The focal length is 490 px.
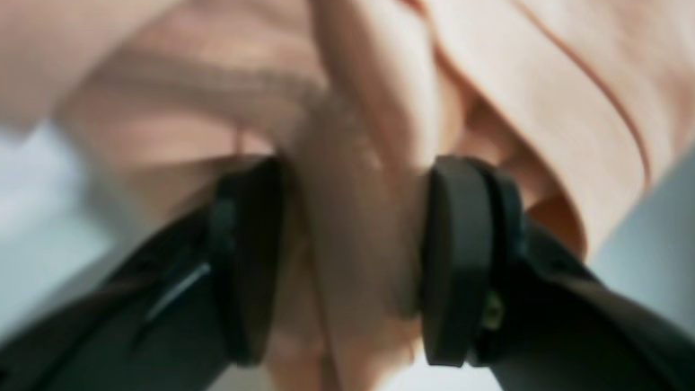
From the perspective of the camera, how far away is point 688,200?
177mm

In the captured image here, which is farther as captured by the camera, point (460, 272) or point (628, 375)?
point (460, 272)

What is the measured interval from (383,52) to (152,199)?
0.059 meters

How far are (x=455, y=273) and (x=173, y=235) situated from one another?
0.052m

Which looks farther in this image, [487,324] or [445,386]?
[445,386]

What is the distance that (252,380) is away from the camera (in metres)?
0.113

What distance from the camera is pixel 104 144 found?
10.2cm

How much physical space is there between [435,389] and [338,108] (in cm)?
8.1

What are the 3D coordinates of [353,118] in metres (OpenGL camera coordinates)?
(0.001, 0.017, -0.106)

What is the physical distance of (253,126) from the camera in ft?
0.357

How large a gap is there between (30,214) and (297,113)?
5.9 centimetres

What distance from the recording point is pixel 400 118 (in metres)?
0.106

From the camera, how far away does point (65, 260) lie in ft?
0.344

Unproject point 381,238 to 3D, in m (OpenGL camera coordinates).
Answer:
(0.007, -0.009, -0.105)

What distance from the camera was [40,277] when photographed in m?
0.104

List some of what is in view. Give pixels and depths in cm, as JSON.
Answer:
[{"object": "peach cloth", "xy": [352, 186], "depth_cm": 10.5}]

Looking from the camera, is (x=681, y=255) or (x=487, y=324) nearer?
(x=487, y=324)

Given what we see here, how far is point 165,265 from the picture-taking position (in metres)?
0.082
